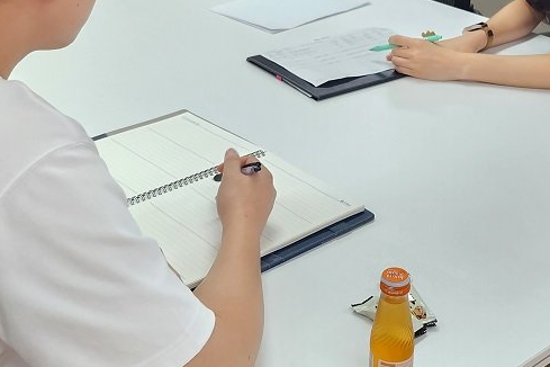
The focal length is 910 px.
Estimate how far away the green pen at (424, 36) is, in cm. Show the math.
Opposite edges: (368, 50), (442, 36)
Real span parallel to the image plane ~ 14.8 cm
Apparent span = sqrt((442 - 368)**2 + (50 - 36)**2) = 75 px
Depth = focal length * real span / apparent span = 910 * 14.8 / 75 = 179.6 cm
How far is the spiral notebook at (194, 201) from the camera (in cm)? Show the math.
Opposite edges: (188, 288), (363, 206)
Real span parallel to the image plane ~ 25.7 cm
Apparent span = sqrt((363 - 188)**2 + (288 - 206)**2) = 193 px
Depth = focal length * real span / apparent span = 910 * 25.7 / 193 = 121.2 cm
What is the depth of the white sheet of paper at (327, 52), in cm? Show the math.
Opposite edges: (265, 58), (392, 31)
Real span parallel to the image plane ~ 24.3 cm
Apparent span = sqrt((392 - 265)**2 + (58 - 31)**2) = 130 px
Depth = focal length * real span / apparent span = 910 * 24.3 / 130 = 170.1 cm
